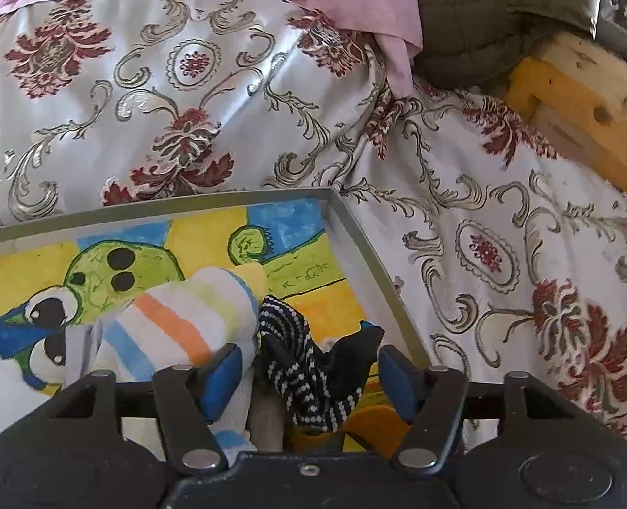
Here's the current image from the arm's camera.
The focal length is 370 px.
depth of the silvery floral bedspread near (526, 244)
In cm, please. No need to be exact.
30
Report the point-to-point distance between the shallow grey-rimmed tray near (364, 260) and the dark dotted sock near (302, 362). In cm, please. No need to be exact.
14
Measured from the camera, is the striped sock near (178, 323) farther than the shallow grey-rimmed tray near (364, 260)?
No.
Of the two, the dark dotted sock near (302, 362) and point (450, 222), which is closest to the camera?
dark dotted sock near (302, 362)
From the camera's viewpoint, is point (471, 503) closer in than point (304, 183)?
Yes.
